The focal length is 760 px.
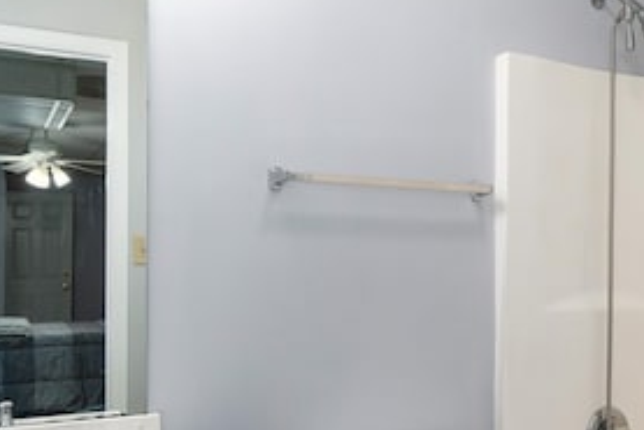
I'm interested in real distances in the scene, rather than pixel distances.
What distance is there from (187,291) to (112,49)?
1.87 feet

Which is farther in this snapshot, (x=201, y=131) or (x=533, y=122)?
(x=533, y=122)

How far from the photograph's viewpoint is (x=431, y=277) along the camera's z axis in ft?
6.88

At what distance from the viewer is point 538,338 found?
219 cm

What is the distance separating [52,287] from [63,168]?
26 cm

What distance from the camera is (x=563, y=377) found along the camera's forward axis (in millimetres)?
2222

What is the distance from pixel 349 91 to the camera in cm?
203

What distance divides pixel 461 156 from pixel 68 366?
46.5 inches

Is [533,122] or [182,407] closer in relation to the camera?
[182,407]

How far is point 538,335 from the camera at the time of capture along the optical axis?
7.19 feet

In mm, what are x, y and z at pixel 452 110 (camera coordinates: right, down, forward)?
(371, -291, 2160)

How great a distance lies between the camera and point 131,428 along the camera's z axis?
1.70m

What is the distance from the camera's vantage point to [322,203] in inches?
77.3

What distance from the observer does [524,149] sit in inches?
86.9

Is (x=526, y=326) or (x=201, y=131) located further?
(x=526, y=326)

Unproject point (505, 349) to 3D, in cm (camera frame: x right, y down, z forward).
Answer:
(53, 39, 215)

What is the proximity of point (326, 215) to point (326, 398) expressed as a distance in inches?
18.7

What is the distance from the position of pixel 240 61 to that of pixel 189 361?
2.41 ft

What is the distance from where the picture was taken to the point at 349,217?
2.00 metres

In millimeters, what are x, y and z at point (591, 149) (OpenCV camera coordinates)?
(835, -197, 2326)

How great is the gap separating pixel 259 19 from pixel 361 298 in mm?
750
